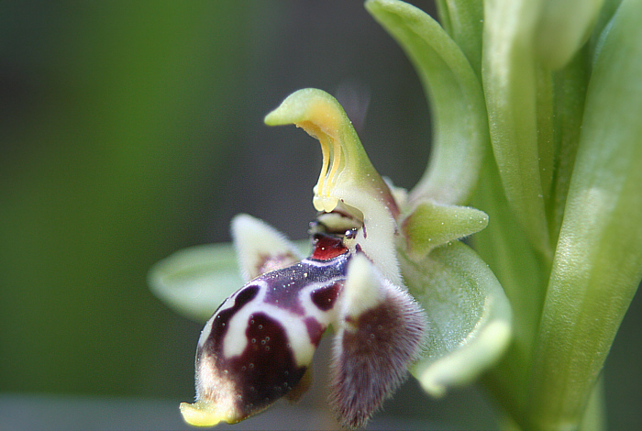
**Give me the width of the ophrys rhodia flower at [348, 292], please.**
~0.018 m

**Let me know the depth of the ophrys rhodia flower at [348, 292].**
~0.049 m

